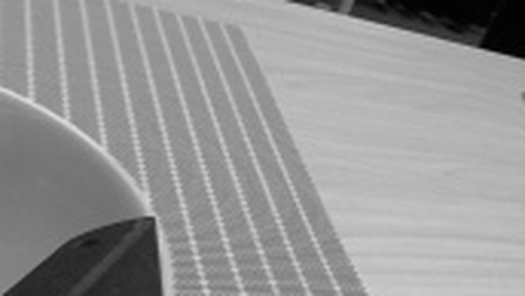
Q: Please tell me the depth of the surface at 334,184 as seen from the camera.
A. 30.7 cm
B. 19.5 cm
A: A
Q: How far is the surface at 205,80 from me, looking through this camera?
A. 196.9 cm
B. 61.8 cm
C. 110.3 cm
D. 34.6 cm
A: D
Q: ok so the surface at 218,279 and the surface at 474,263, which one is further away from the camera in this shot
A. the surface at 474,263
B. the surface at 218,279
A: A
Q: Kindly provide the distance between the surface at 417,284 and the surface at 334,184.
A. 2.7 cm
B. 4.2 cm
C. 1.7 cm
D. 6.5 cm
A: D
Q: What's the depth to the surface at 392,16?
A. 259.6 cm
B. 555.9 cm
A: A
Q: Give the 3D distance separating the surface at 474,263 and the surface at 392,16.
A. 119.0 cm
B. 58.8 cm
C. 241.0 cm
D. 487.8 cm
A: C
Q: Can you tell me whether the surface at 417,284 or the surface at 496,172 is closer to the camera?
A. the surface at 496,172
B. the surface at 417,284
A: B
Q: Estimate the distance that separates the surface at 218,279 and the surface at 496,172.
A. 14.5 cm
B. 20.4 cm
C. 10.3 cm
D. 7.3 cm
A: B
